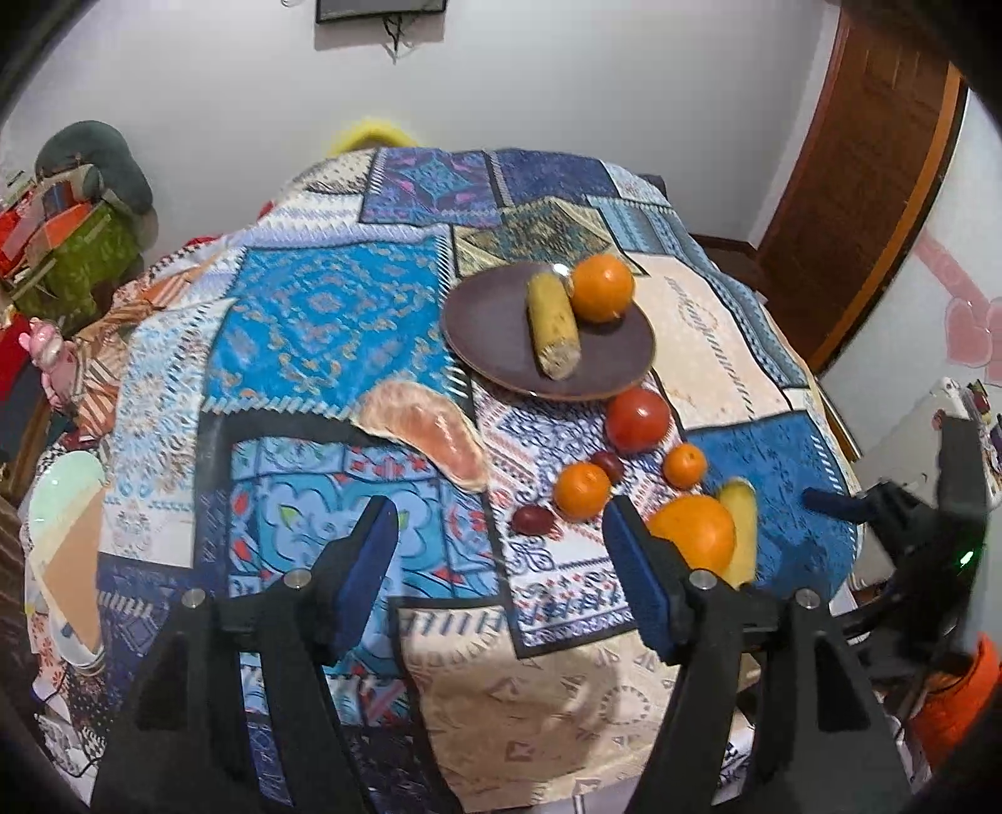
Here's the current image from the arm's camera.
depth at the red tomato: 10.2 inches
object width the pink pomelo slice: 1.7 inches
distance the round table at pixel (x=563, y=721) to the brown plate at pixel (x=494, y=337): 11.4 inches
